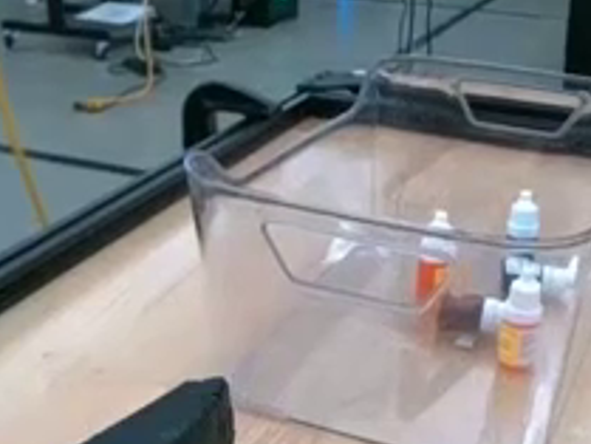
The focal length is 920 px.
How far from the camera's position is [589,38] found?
3.611ft

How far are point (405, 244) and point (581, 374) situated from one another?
0.16 metres

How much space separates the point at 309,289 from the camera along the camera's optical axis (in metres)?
0.35

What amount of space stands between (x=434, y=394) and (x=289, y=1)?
12.493 ft

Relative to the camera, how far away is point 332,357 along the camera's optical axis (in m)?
0.36

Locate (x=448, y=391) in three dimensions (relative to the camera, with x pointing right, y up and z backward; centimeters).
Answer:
(5.9, -6.5, -34.7)

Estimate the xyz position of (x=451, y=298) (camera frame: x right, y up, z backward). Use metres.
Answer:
(0.057, -0.028, -0.329)

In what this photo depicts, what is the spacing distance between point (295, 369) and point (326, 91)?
47.0 cm

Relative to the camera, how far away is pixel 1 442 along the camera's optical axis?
15.16 inches

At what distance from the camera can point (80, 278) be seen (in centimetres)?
52.4

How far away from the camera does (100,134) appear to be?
2.97 metres

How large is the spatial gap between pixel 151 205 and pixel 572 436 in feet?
1.07

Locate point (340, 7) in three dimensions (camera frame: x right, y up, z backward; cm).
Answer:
(22.4, 100.2, -429.8)

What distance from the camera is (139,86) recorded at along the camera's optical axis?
342.9 centimetres

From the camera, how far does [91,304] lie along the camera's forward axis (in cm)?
49.5

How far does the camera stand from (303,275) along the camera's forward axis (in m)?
0.35
